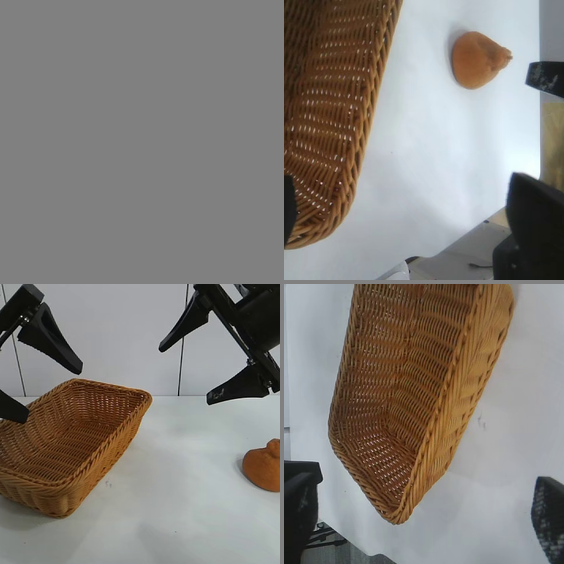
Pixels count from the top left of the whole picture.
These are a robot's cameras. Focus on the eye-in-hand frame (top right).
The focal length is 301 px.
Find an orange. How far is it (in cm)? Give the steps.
Position in the image: (477, 59)
Edge pixels: (452, 47), (497, 75)
Span in the image = √((497 − 452)² + (75 − 47)²) = 53 px
Physical span ≈ 7.6 cm
Distance from the camera = focal length × physical span / span in the image = 301 × 7.6 / 53 = 43.2 cm
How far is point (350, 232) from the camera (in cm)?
33.2
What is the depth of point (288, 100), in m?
0.260
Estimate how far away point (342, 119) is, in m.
0.233
